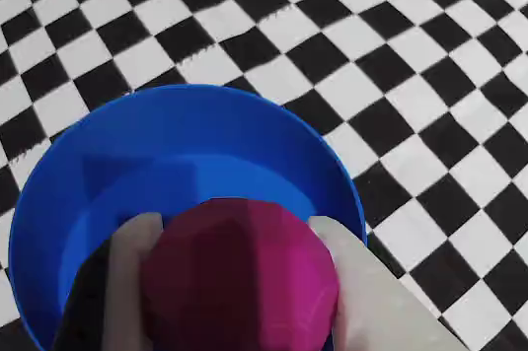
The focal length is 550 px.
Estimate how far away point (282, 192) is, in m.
0.195
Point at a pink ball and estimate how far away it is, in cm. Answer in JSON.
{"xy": [241, 283], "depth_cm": 8.5}
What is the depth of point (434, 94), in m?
0.218
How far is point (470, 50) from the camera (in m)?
0.231
